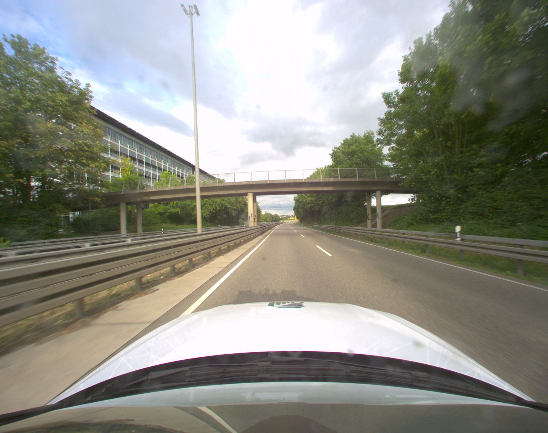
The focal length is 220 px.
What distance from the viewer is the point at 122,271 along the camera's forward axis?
4.20 metres

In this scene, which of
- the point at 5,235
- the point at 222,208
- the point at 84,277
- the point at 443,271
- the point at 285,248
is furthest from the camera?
the point at 222,208

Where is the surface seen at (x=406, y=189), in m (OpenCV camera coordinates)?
(14.00, -2.82, 22.27)

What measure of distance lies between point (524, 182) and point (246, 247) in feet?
48.0

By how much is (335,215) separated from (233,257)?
36.3 meters

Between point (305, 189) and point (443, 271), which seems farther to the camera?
point (305, 189)

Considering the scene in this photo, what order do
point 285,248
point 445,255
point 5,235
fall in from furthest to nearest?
point 5,235
point 285,248
point 445,255

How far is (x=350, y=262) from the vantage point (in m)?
7.58

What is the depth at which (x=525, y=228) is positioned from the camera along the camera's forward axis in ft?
29.1

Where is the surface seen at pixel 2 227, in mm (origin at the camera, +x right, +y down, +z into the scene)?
(-18934, 763, 16009)

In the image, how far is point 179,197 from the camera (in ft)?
89.8

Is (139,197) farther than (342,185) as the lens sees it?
Yes

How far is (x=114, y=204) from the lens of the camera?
29.2m

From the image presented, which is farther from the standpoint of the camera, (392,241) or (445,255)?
(392,241)

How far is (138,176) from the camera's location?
33.9m

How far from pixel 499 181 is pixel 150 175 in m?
64.5

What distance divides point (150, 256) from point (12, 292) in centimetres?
237

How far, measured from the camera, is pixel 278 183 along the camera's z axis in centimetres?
2260

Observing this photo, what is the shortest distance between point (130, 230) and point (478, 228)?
36.9m

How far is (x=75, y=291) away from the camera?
131 inches

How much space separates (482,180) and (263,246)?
1235cm

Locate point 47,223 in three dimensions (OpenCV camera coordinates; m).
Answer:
(-17.84, 0.59, 17.93)

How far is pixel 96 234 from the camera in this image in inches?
984
